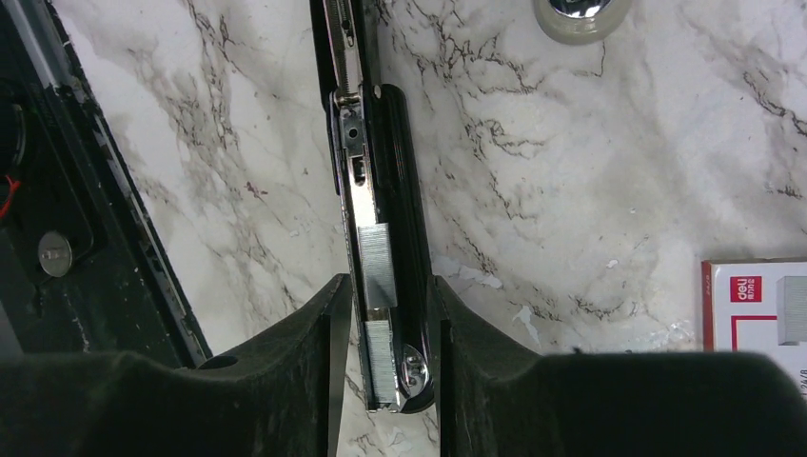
> Is the gripper currently to the right of the white-and-red box at <755, 289>, so that it must move left?
a) No
b) Yes
a
> How far from the camera would you say the white-and-red box at <755, 289> is?
a) 23 centimetres
b) 15 centimetres
b
